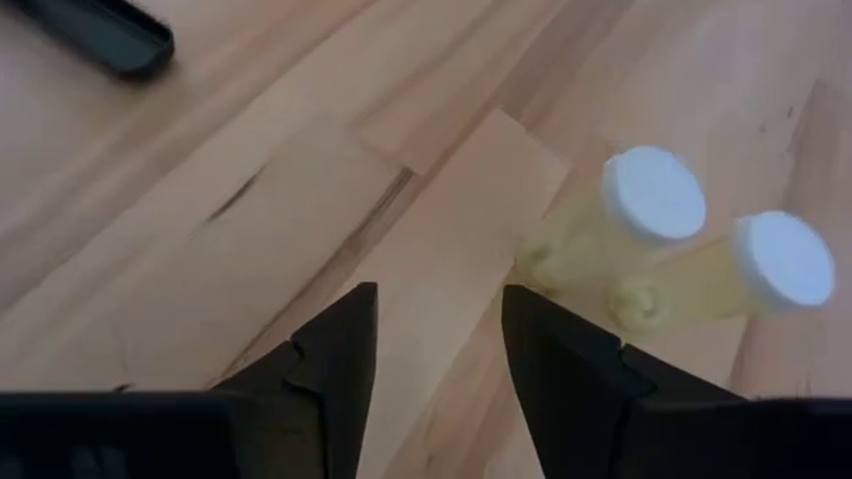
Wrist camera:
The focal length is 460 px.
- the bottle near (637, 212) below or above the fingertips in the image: Above.
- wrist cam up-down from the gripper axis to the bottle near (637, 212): Up by 2 centimeters.
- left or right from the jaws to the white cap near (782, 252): Right.
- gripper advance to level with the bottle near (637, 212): 1 centimeter.
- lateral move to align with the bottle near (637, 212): Right by 5 centimeters.
